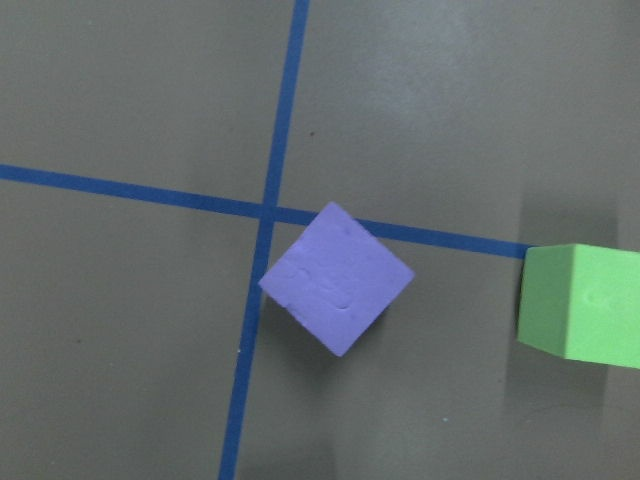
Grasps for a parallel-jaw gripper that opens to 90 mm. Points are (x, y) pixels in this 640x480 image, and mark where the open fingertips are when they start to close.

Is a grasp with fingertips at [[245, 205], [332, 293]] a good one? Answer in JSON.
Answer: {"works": false, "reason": "finger_hits_object"}

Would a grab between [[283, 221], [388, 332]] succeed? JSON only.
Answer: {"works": true}

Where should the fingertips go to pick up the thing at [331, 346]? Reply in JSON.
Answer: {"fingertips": [[284, 230], [386, 325]]}

